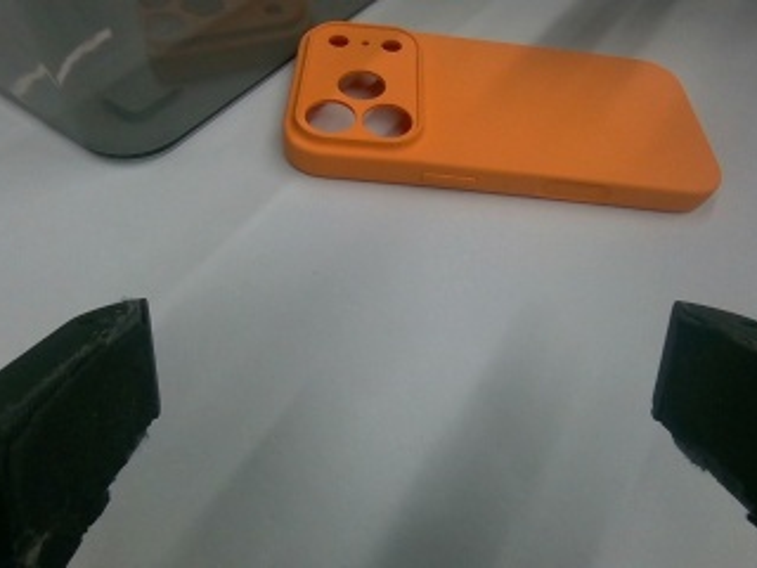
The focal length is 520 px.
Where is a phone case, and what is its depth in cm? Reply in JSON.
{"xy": [424, 110], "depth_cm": 18.5}
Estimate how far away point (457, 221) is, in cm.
17.5
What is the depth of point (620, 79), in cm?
20.6
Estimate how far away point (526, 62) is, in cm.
20.6
